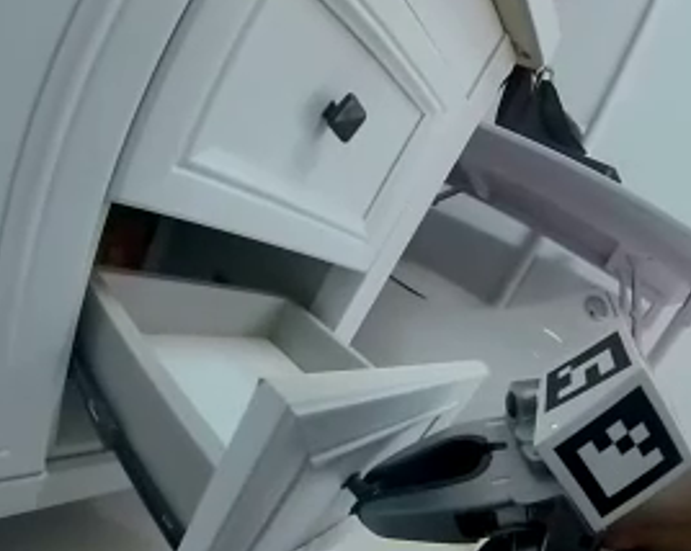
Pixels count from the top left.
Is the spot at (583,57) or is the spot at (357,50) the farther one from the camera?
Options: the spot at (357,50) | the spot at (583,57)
the spot at (583,57)
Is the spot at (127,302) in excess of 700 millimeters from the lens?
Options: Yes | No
No
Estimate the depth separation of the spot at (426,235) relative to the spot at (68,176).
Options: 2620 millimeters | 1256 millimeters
1256 millimeters
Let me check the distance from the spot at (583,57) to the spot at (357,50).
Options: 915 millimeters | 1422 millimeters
1422 millimeters
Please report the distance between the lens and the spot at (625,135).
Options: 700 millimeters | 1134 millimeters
1134 millimeters
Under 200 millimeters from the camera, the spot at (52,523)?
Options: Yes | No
No
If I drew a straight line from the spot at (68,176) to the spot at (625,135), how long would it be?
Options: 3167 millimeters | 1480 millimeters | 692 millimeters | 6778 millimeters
1480 millimeters
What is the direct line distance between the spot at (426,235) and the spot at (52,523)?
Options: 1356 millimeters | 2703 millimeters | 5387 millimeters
1356 millimeters
